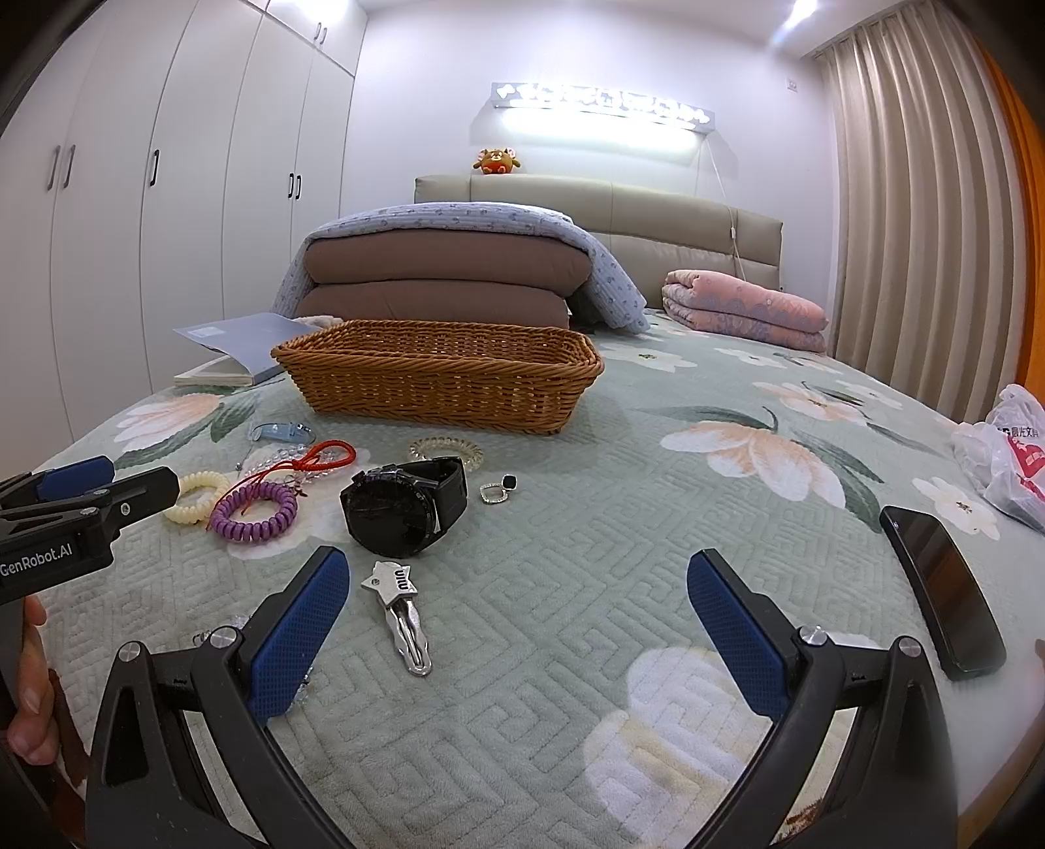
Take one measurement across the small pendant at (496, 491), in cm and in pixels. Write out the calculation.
Actual size ≈ 2.4 cm
Opposite edges: (481, 499), (517, 482)
Size in the image = √((517 − 481)² + (499 − 482)²) = 40 px
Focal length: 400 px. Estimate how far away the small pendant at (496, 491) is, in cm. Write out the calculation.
Distance = focal length × actual size ÷ size in the image = 400 × 2.4 ÷ 40 = 24.0 cm
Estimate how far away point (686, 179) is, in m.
1.678
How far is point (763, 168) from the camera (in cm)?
156.6
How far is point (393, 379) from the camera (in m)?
0.306
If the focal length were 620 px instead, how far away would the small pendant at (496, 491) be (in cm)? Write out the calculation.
Distance = focal length × actual size ÷ size in the image = 620 × 2.4 ÷ 40 = 37.2 cm
